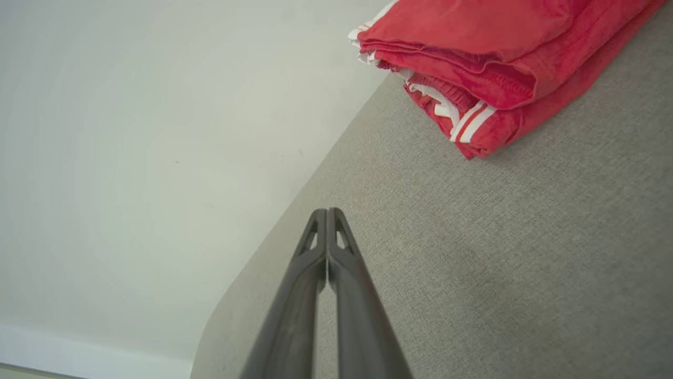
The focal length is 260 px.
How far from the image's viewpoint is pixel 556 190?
0.497ft

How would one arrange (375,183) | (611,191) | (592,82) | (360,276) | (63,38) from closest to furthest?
(360,276), (611,191), (592,82), (375,183), (63,38)

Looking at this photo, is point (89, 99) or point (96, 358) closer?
point (89, 99)

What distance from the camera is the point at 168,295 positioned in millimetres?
831

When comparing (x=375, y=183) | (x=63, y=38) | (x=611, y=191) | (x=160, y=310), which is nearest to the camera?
(x=611, y=191)

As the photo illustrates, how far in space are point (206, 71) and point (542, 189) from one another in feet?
2.042

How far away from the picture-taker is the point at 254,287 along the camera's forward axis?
18.93 inches

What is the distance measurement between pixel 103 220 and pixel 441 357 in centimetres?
84.1

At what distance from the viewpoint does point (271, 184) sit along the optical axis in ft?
2.252

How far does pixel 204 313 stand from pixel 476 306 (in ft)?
3.169

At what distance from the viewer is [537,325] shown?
0.436ft

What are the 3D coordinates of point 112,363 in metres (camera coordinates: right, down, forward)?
(-0.826, 0.576, 0.903)

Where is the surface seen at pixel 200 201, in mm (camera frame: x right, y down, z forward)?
(-365, -19, 686)

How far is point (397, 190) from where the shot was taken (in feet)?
0.882

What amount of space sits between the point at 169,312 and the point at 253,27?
90.5 cm

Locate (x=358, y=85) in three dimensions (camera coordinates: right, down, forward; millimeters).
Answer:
(53, -286, 590)

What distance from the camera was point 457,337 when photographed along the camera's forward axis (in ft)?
0.528

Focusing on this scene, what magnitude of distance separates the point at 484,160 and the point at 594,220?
85 mm

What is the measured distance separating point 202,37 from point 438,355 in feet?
2.136

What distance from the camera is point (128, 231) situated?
27.52 inches

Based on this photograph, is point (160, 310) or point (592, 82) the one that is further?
point (160, 310)

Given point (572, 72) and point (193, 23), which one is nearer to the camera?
point (572, 72)

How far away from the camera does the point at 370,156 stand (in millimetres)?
364
